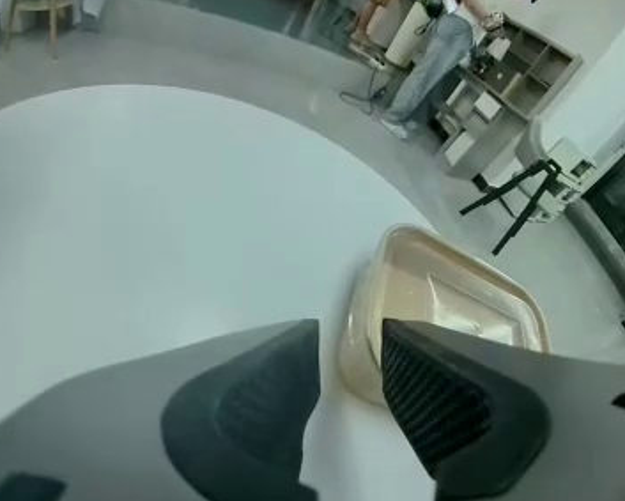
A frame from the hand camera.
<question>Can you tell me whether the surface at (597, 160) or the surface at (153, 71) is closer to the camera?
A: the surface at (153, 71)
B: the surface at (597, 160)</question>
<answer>A: the surface at (153, 71)</answer>
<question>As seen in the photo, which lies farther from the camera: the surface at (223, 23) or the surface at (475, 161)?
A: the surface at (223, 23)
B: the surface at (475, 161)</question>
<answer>B: the surface at (475, 161)</answer>
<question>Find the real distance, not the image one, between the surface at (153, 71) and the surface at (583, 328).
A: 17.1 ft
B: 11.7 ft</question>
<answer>B: 11.7 ft</answer>
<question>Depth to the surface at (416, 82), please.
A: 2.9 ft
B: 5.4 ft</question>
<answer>B: 5.4 ft</answer>
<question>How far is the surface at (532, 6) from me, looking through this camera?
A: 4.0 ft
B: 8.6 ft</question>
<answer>A: 4.0 ft</answer>
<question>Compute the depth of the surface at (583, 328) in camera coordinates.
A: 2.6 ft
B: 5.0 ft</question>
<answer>B: 5.0 ft</answer>
